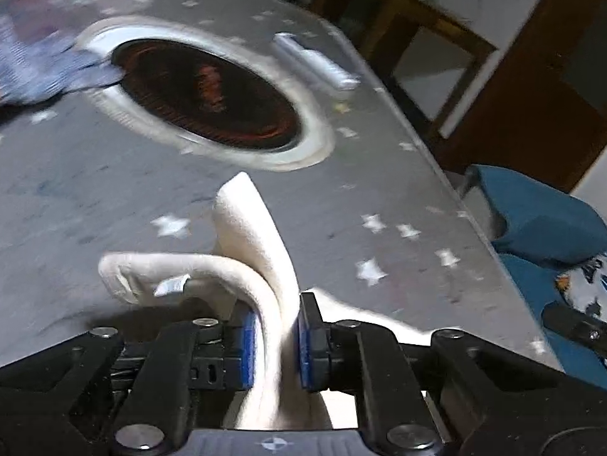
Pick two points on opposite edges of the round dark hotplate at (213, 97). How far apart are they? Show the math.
Actual size ≈ 23.0 cm
Endpoints: (112, 55), (299, 133)
Size in the image = √((299 − 112)² + (133 − 55)²) = 203 px
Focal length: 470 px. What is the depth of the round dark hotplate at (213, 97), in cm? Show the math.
Depth = focal length × actual size / size in the image = 470 × 23.0 / 203 = 53.3 cm
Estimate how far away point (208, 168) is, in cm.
38.9
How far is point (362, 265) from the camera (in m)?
0.381
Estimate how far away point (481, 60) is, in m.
2.414
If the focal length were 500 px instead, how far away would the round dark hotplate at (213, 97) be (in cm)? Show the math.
Depth = focal length × actual size / size in the image = 500 × 23.0 / 203 = 56.7 cm
